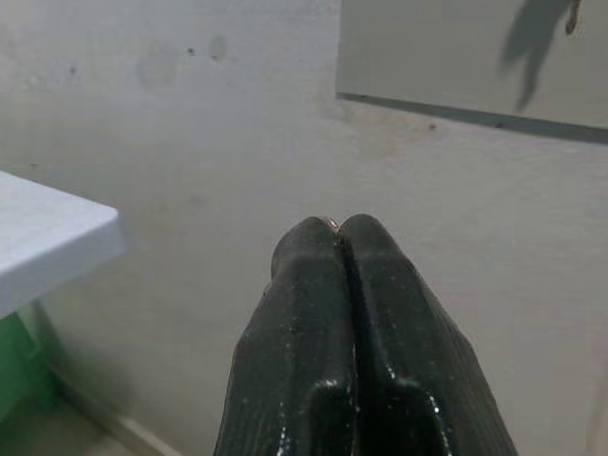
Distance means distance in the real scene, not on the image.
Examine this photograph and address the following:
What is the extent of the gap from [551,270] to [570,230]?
38mm

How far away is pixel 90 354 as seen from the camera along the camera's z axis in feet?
3.078

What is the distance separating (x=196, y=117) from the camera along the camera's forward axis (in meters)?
0.522

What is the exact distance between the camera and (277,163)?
0.483m

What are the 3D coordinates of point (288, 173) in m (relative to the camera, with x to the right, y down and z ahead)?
(-0.017, -0.058, 0.480)

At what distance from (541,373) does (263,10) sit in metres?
0.416

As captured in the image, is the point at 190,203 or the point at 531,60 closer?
the point at 531,60

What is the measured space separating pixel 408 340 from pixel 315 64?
0.386 metres

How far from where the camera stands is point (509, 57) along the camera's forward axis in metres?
0.322

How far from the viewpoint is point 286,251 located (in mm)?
83

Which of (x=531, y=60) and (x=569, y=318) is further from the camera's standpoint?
(x=569, y=318)

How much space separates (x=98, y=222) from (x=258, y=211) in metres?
0.172

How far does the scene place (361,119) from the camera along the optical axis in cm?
40.9

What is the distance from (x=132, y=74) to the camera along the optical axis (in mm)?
551

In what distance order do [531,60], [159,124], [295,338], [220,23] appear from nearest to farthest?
1. [295,338]
2. [531,60]
3. [220,23]
4. [159,124]

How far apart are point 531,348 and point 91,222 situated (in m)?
0.424

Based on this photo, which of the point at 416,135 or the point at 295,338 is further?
the point at 416,135

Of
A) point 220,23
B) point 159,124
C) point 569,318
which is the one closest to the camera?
point 569,318

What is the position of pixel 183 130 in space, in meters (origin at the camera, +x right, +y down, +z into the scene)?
(-0.146, -0.117, 0.543)

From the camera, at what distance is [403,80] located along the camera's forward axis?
0.372m

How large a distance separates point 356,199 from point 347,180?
2.1 cm

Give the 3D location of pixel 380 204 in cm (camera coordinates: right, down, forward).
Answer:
(7.2, -2.2, 43.4)

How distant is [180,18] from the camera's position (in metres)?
0.476
